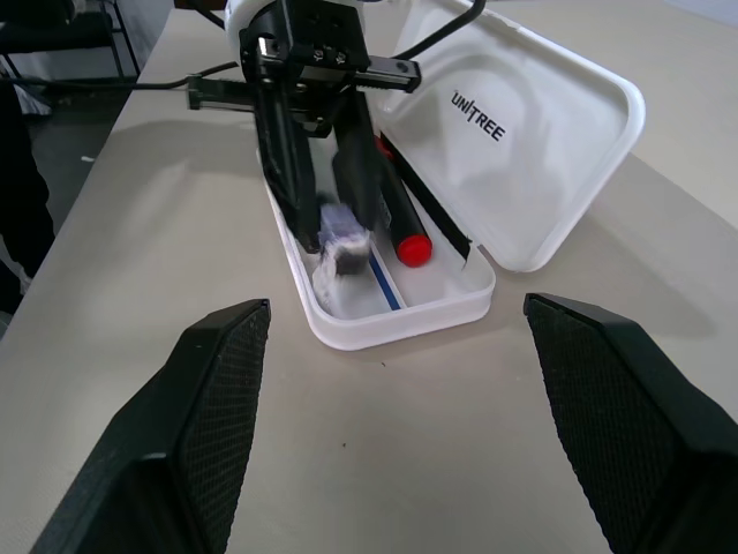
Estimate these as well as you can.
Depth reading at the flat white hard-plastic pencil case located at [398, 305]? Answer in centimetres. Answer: 20.3
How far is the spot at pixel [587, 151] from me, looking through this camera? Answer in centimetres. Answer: 18.1
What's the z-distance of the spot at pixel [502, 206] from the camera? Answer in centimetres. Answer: 22.0
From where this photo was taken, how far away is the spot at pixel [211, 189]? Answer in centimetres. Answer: 28.1
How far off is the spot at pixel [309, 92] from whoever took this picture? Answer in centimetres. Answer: 21.1
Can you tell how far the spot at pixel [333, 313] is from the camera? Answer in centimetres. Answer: 20.2
